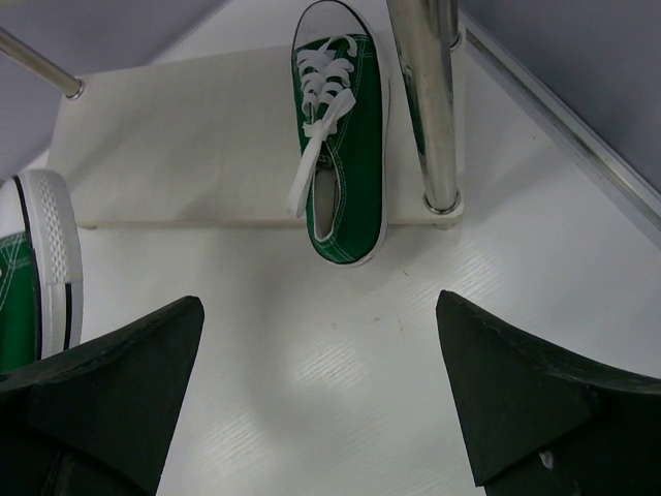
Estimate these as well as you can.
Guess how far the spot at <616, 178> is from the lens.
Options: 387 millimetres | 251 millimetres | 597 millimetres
387 millimetres
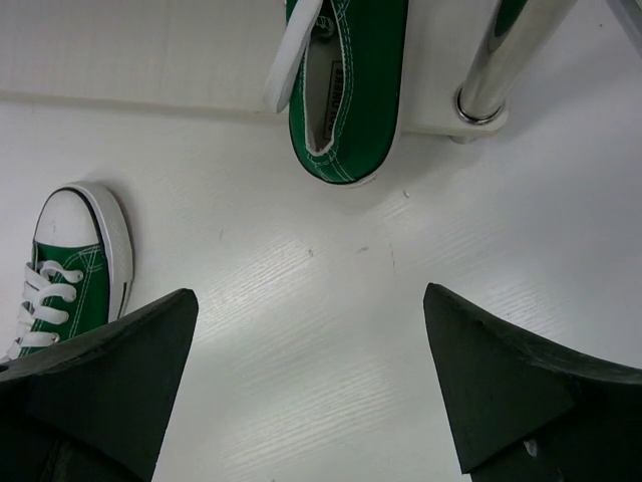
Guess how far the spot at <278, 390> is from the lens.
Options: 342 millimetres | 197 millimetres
342 millimetres
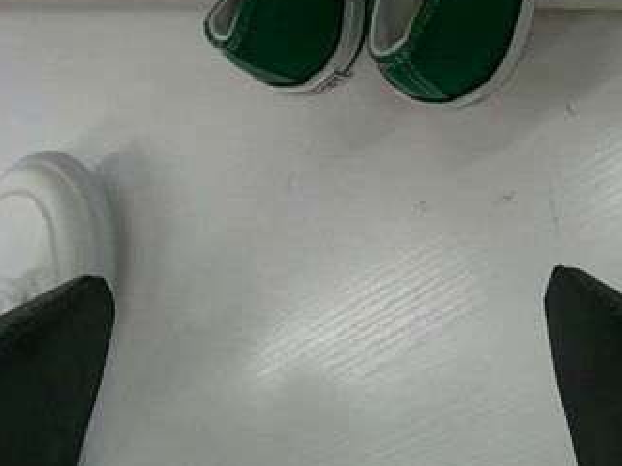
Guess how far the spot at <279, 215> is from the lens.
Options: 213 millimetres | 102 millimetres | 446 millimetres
446 millimetres
